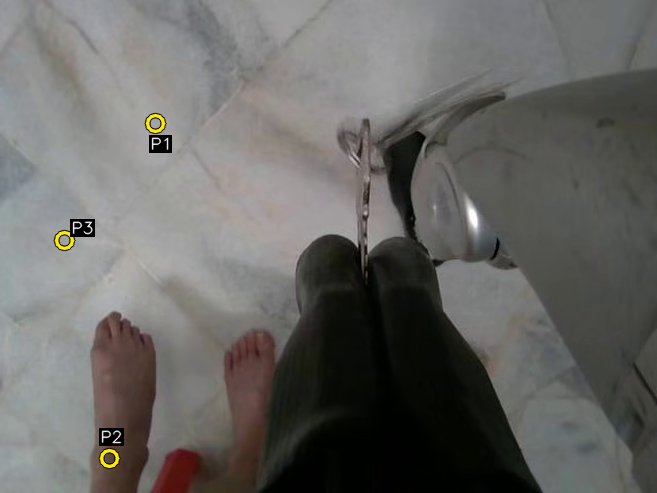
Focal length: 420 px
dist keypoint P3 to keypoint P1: 24.9 centimetres.
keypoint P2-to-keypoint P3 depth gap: 10.7 centimetres.
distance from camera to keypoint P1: 61.8 centimetres.
